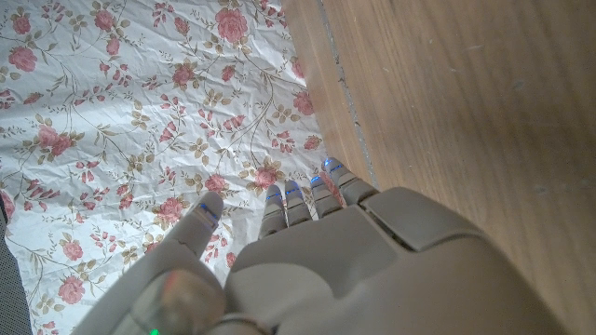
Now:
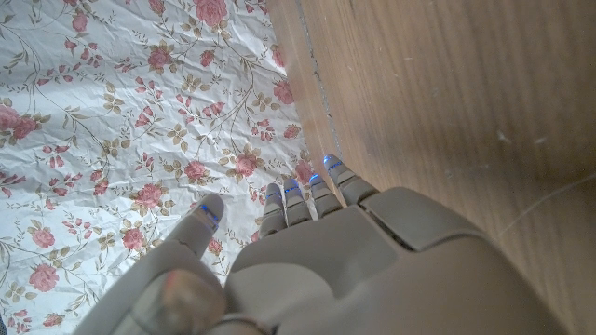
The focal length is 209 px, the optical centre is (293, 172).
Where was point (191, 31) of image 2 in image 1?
[213, 48]
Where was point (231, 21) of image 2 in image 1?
[251, 37]
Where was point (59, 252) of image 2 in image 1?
[86, 265]
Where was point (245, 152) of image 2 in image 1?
[265, 164]
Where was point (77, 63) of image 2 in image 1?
[109, 84]
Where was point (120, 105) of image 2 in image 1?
[146, 121]
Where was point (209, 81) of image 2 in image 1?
[230, 95]
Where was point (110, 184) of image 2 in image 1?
[134, 198]
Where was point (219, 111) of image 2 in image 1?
[239, 124]
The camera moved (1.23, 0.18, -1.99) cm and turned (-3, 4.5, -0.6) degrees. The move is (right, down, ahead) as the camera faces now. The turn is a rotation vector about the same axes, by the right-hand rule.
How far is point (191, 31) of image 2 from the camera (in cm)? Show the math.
Same point in image 1: (213, 48)
Lens distortion: small, but non-square pixels can throw off triangulation
Estimated depth ≈ 53.8 cm
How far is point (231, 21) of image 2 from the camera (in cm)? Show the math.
Same point in image 1: (251, 37)
Lens distortion: small, but non-square pixels can throw off triangulation
Estimated depth ≈ 54.3 cm
